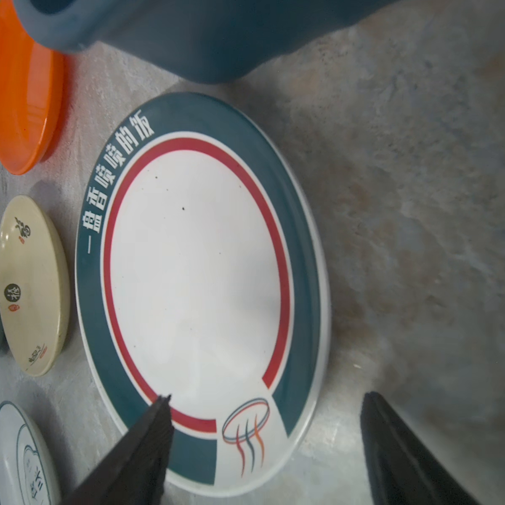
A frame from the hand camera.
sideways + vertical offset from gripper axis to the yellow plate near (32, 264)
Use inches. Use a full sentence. The alignment correction needed for the yellow plate near (32, 264) in the gripper's frame is 9.0 inches left and 2.0 inches down.
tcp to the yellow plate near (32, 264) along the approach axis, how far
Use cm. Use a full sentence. The along-axis distance from the fingertips to the yellow plate near (32, 264) works out to 19.1 centimetres.
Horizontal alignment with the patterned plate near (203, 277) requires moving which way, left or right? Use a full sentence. Relative to my fingers, the patterned plate near (203, 277) is on my left.
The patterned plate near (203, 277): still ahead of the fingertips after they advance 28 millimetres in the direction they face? yes
